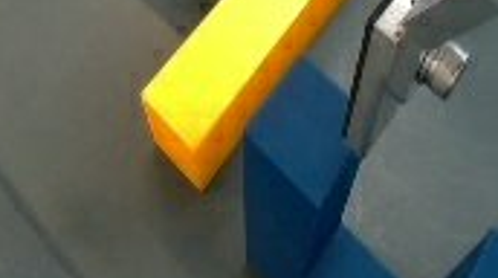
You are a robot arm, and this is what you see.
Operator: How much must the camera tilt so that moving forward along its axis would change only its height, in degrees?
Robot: 28
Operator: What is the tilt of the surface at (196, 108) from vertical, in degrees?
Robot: 89
